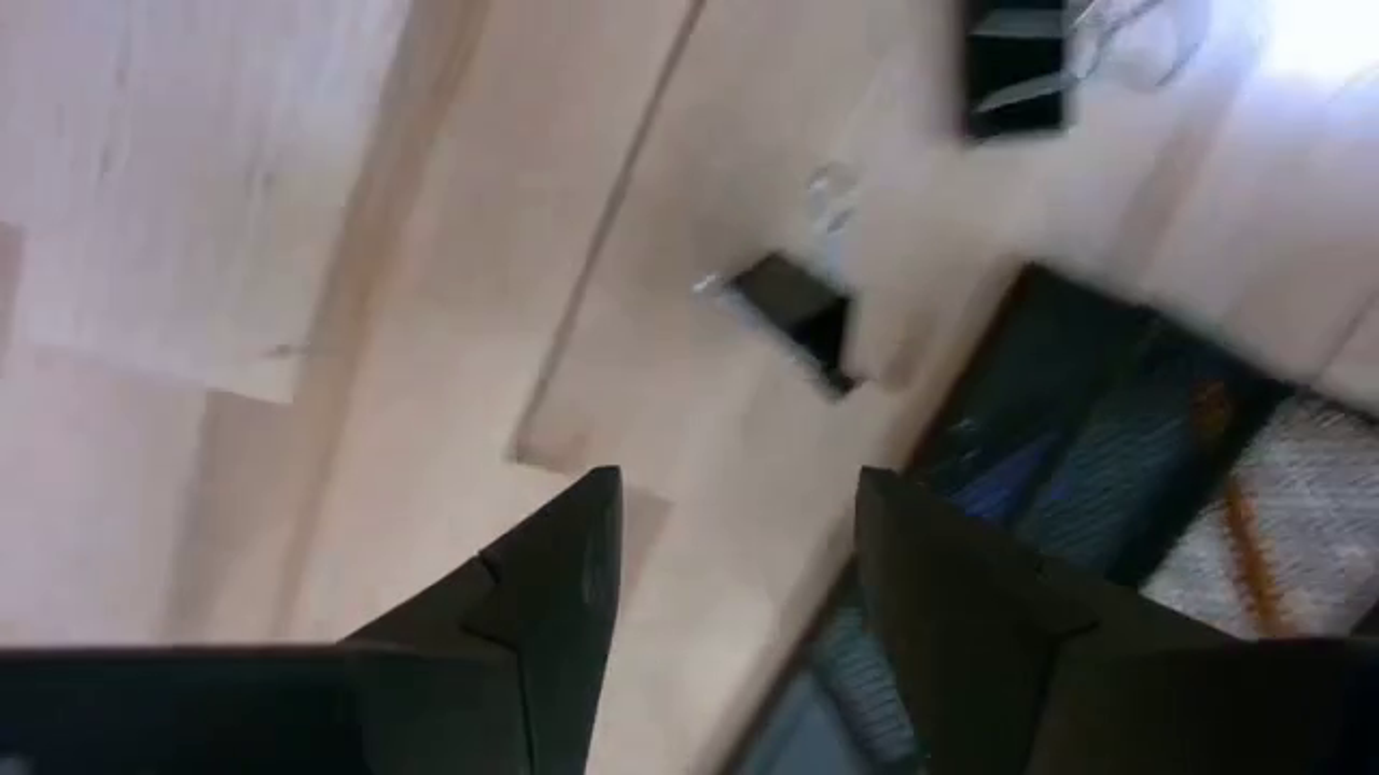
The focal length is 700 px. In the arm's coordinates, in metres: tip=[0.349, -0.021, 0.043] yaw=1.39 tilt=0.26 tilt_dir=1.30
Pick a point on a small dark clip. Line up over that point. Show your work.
Small dark clip: pixel (796, 321)
Where the gripper would land: (674, 383)
Error right in the image ≈ 0.015 m
Error up in the image ≈ 0.022 m
Image right, in the arm's axes = (cos(yaw), sin(yaw)) = (cos(1.39), sin(1.39)) = (0.180, 0.984)
Image up, in the arm's axes = (-sin(yaw), cos(yaw)) = (-0.984, 0.180)
Move = error right × image right + error up × image up = 0.015 × (0.180, 0.984) + 0.022 × (-0.984, 0.180) = (-0.019, 0.019) m
New position = tip + move = (0.349, -0.021) + (-0.019, 0.019) = (0.330, -0.002) m
Length of the move = √((-0.019)² + 0.019²) = 0.027 m
Already lined up (within 0.02 m)? 0.027 ≥ 0.02, so no
